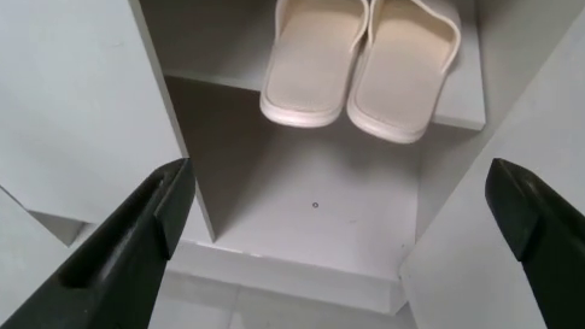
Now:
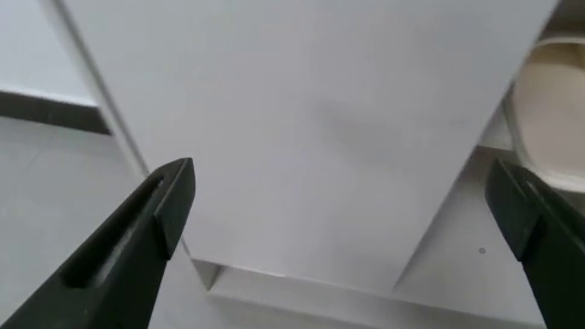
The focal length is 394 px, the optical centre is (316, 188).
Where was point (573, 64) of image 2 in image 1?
[350, 12]
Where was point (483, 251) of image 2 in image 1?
[316, 205]
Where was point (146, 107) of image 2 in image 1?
out of view
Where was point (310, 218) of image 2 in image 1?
[79, 157]
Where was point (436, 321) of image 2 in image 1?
[289, 276]
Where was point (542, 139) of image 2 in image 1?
[286, 79]
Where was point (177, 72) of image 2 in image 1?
out of view
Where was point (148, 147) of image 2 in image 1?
out of view
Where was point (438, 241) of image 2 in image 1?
[271, 195]
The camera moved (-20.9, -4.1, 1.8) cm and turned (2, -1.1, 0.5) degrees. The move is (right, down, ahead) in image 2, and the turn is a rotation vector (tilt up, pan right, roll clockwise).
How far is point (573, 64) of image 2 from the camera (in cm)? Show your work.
Same point in image 1: (350, 12)
Lens distortion: small
Corrected for the turn = (350, 12) rotated by (-2, 1.1, -0.5) degrees = (356, 28)
Disparity in x = 356 - 573 = -217 px
Pixels from centre = 356 - 316 = 40 px
Depth = (focal length * move right - pixels from centre * move ahead) / disparity = (394 * (-20.9) - 40 * 1.8) / (-217) = (-8234.6 - 72) / (-217) = -8306.6 / (-217) = 38.3 cm
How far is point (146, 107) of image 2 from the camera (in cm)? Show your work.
Same point in image 1: out of view, so can't triangulate
Depth: about 26.8 cm
